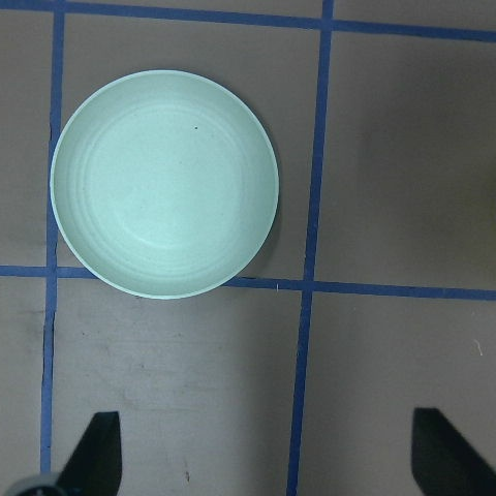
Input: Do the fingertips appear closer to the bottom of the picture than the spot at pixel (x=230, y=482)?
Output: no
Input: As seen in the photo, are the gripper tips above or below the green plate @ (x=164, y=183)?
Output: below
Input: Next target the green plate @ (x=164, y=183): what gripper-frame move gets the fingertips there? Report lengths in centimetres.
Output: left by 6.9, then up by 8.9, then forward by 29.3
